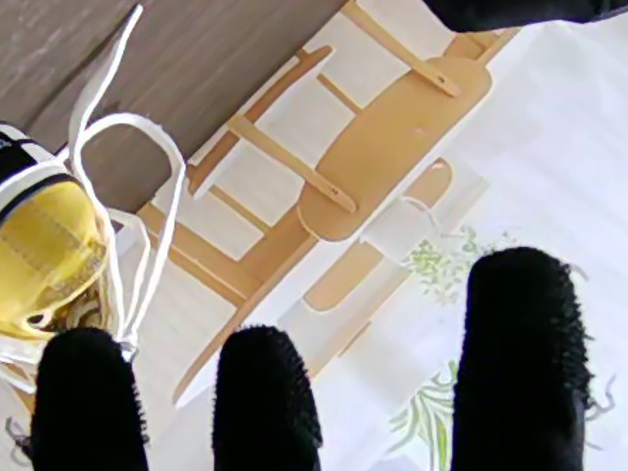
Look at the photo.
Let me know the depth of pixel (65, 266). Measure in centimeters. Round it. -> roughly 29 centimeters
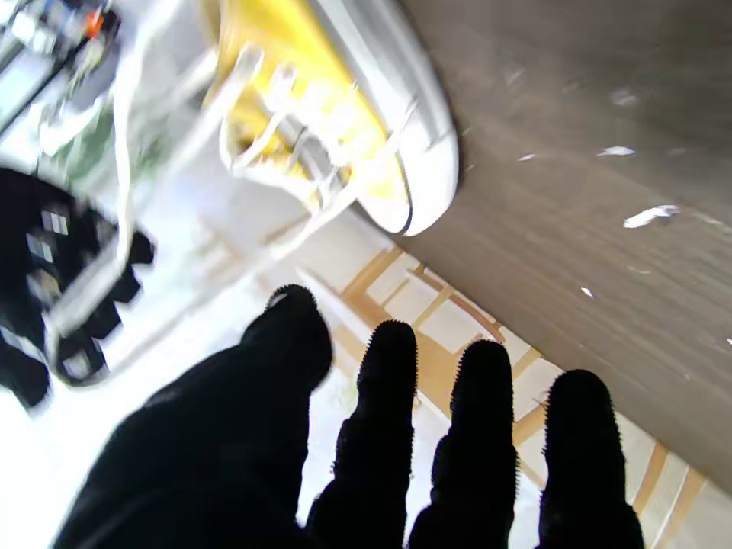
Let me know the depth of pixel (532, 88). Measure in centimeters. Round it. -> roughly 18 centimeters
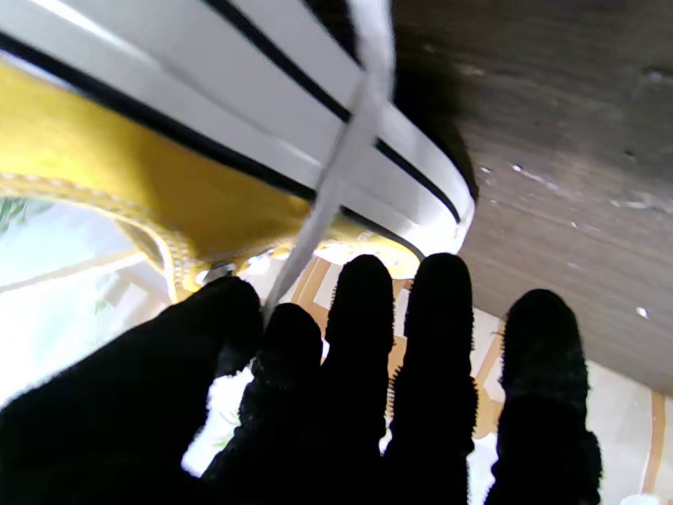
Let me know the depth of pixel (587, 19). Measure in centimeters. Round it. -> roughly 7 centimeters
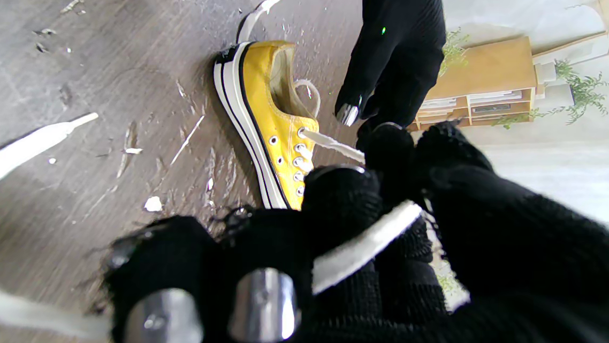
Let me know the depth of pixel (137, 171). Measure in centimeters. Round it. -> roughly 21 centimeters
